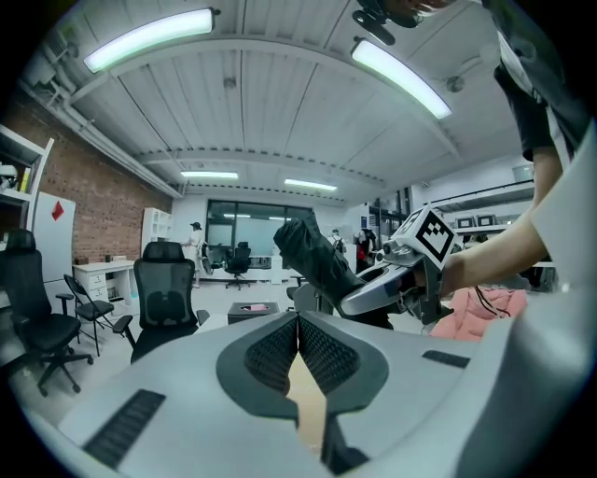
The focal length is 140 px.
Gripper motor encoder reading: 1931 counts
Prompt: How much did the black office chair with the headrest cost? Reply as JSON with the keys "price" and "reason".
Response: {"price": null, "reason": "The photo can't show what the chair cost."}

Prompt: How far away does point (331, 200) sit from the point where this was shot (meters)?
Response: 5.11 metres

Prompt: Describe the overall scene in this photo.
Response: This is a wide fisheye view of an indoor workspace with a white ceiling, bright strip lights and a brick wall on the left. Several black office chairs stand around the room, and a few people are visible in it. In the foreground are the gripper's dark jaws, and on the right a person's arm is at a handheld device with a black-and-white square marker.

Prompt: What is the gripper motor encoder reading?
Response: The gripper motor encoder reads 1931 counts.

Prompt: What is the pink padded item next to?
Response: The pink padded item is next to the person's forearm, just below it.

